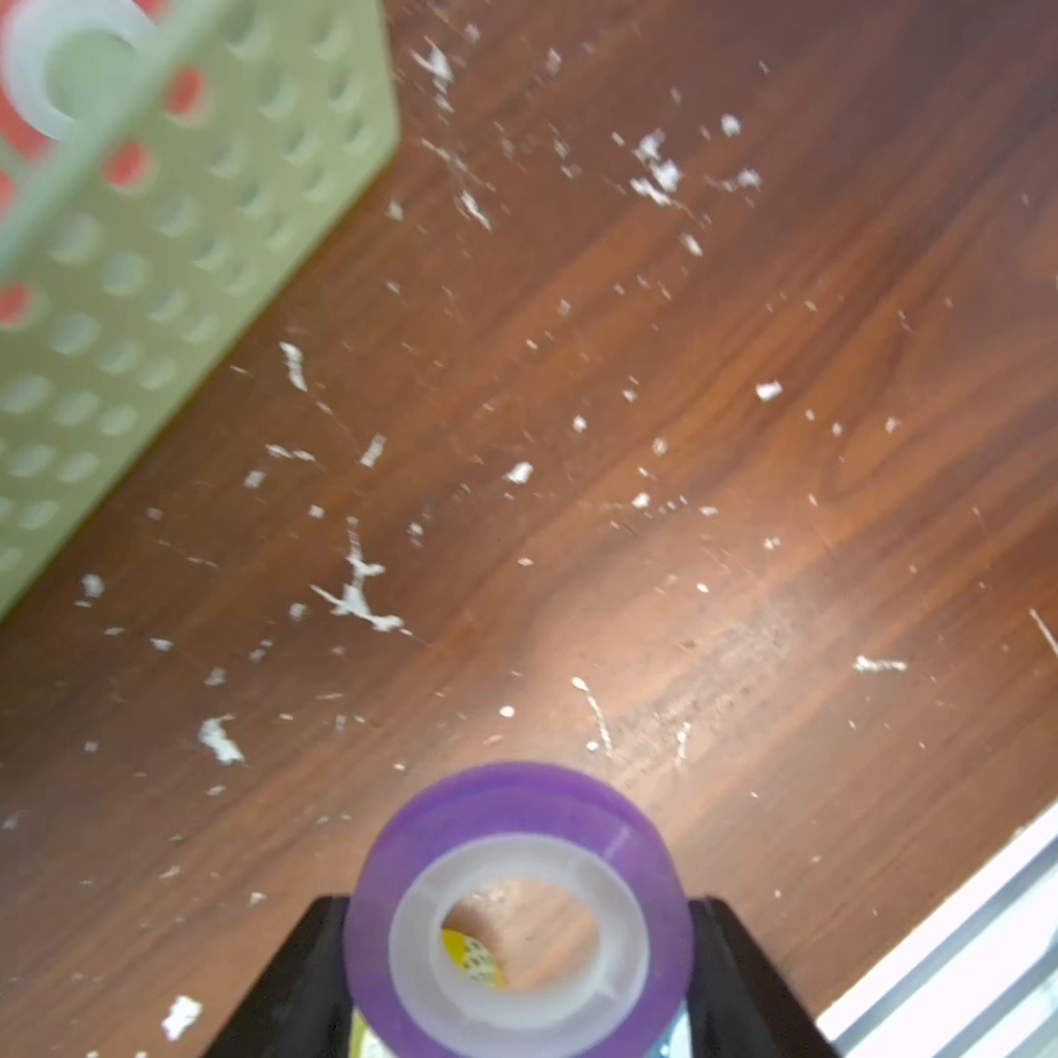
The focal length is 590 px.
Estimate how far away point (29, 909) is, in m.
0.175
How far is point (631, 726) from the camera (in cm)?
18.8
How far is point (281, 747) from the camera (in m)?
0.179
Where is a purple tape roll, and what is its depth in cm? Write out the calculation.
Pixel: (504, 813)
Edges: (348, 910), (688, 910)
Apparent size = 688 - 348 = 340 px
Physical size ≈ 4.8 cm
Depth = focal length × physical size / apparent size = 590 × 4.8 / 340 = 8.3 cm
